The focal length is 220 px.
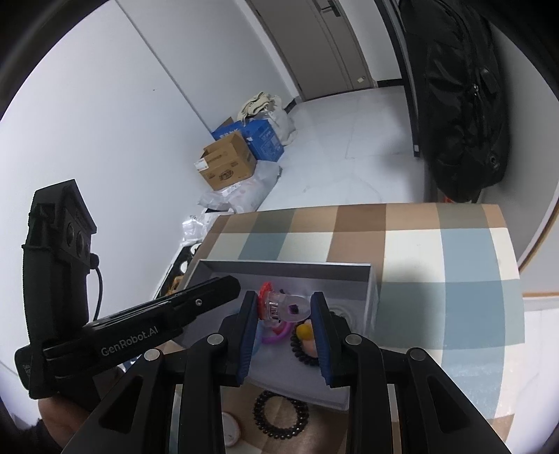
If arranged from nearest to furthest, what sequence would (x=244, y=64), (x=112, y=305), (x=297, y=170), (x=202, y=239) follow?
1. (x=112, y=305)
2. (x=202, y=239)
3. (x=297, y=170)
4. (x=244, y=64)

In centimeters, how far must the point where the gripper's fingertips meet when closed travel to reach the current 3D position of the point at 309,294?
7.7

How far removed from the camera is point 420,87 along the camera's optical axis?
25.7cm

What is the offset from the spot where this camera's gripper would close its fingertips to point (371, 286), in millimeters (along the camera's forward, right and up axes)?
(3, 56, 7)

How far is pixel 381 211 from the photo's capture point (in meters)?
0.238

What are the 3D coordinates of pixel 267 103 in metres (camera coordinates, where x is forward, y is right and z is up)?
(1.182, -0.120, 0.895)

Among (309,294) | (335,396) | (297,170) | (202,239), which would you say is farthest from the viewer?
(297,170)

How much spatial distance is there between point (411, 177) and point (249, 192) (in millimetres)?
770

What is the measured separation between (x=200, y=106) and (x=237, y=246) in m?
1.251

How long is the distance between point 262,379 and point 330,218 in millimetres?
201

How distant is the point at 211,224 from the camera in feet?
3.456

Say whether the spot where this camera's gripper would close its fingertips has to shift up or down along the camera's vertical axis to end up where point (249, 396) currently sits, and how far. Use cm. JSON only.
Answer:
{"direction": "down", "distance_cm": 11.2}

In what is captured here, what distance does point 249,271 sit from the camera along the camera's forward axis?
0.209 m

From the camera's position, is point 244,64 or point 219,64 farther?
point 244,64

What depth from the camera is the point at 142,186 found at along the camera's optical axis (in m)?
0.853

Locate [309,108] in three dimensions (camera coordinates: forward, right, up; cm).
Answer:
(184.4, 23.6, 133.2)

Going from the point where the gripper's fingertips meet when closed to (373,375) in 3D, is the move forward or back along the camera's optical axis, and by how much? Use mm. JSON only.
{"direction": "back", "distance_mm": 75}

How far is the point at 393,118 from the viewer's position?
115.8 cm

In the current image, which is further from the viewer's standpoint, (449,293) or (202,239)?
(202,239)

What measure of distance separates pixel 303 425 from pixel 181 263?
103.7 cm

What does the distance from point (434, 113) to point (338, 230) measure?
27.4cm

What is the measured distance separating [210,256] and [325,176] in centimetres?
86.8

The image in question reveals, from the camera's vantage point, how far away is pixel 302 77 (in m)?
1.851

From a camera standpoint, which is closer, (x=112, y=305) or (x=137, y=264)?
(x=112, y=305)

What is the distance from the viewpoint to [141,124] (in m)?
0.783

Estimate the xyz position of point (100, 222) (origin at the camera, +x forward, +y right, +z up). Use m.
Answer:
(0.684, -0.813, 0.089)

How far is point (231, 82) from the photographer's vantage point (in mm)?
1277
